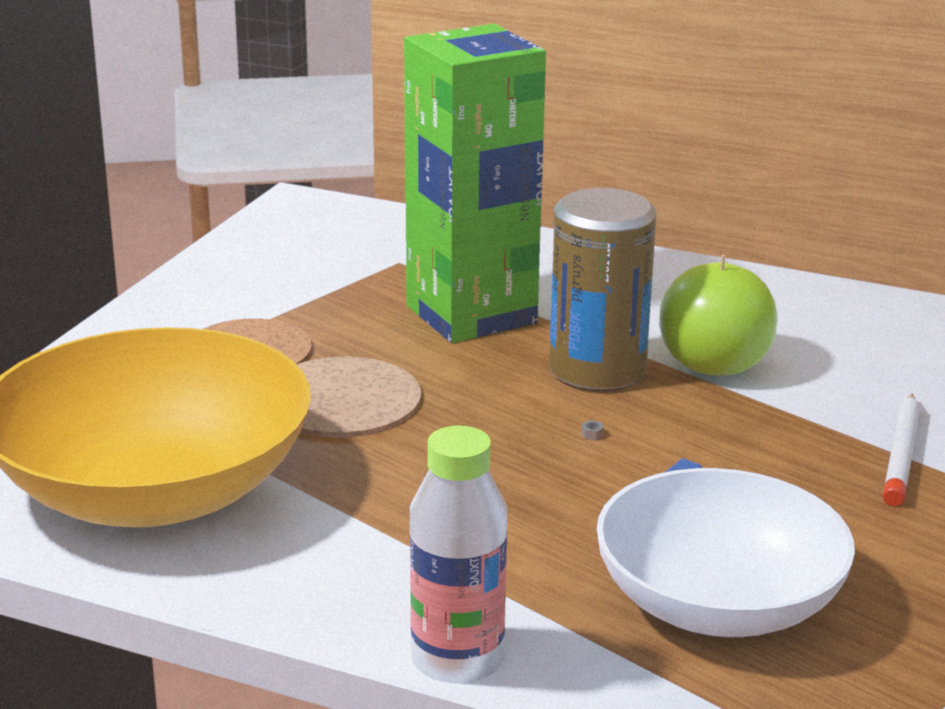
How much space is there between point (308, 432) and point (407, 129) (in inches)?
9.32

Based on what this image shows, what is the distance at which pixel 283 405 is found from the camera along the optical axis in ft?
3.374

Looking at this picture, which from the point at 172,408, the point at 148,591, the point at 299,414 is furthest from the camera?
the point at 172,408

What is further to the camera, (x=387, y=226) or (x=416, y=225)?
(x=387, y=226)

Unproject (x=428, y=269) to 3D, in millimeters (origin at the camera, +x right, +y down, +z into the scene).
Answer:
(-31, -60, 1189)

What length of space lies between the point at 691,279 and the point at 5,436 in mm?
449

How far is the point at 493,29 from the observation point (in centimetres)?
116.1

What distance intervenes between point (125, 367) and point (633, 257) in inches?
12.98

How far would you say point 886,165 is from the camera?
4.779 feet

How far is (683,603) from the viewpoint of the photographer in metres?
0.846

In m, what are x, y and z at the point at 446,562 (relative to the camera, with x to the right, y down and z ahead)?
(-0.013, 0.101, 0.817)

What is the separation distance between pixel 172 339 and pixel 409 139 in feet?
0.740

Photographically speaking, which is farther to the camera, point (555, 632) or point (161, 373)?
point (161, 373)

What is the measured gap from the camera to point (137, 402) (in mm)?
1064

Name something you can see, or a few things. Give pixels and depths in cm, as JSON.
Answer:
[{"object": "coaster", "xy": [357, 396], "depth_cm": 110.6}, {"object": "bowl", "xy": [149, 423], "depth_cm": 106.0}]

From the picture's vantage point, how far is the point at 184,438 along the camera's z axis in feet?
3.453

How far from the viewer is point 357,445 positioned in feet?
3.472

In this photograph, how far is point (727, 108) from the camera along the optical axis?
1.490 metres
